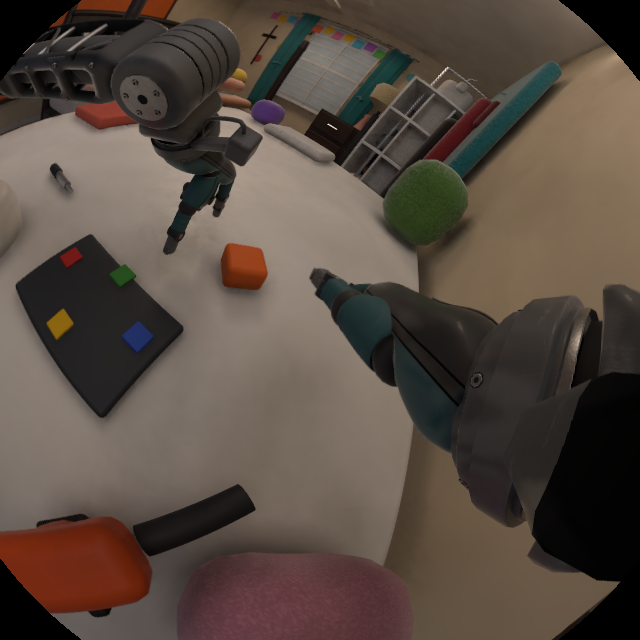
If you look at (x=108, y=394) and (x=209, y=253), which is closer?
(x=108, y=394)

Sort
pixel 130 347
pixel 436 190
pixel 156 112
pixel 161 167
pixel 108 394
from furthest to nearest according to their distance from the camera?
pixel 436 190 > pixel 161 167 > pixel 130 347 > pixel 108 394 > pixel 156 112

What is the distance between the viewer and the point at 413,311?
8.3 cm

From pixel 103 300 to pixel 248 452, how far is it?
0.233 m

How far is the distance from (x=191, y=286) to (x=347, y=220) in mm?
573

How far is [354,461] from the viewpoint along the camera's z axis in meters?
0.270

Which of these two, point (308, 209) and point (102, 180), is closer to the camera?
point (102, 180)

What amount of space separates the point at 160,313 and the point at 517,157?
1344 mm

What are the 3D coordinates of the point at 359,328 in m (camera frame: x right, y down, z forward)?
(0.017, 0.004, 0.101)

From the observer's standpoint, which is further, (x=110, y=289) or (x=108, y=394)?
(x=110, y=289)

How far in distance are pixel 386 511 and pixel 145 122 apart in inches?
18.72

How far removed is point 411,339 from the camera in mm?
74

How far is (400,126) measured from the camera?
2.084m

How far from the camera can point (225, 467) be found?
19.2 centimetres

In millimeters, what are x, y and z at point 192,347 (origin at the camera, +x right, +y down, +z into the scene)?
(-144, 31, 245)

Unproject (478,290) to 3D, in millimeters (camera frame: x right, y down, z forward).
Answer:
(402, -75, 516)

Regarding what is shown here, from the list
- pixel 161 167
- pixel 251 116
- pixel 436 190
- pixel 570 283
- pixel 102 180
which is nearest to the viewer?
pixel 570 283

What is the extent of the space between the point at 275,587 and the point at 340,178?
4.281 feet

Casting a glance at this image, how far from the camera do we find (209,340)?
0.859ft

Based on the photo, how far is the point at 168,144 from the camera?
134 mm

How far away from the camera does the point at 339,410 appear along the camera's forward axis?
30.6 centimetres

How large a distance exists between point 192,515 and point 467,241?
37.57 inches

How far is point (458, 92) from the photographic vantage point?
1243 mm
